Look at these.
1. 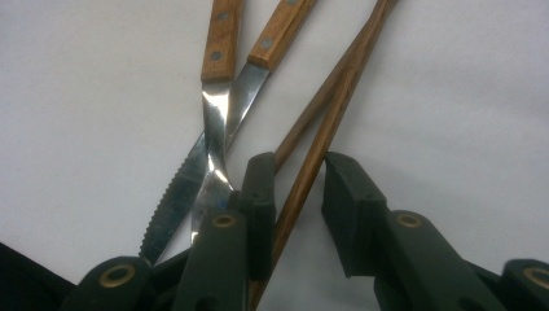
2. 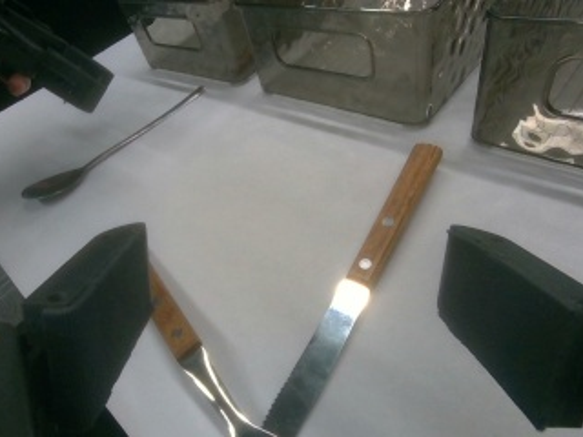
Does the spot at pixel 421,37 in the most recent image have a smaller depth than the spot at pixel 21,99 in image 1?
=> no
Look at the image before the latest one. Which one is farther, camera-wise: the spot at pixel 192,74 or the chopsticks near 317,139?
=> the spot at pixel 192,74
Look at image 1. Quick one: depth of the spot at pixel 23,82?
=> about 16.2 cm
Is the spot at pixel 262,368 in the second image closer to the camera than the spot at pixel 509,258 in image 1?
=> no
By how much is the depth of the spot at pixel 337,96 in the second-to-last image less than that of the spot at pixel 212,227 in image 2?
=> 14.4 cm
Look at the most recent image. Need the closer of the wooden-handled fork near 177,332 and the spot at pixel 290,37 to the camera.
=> the wooden-handled fork near 177,332
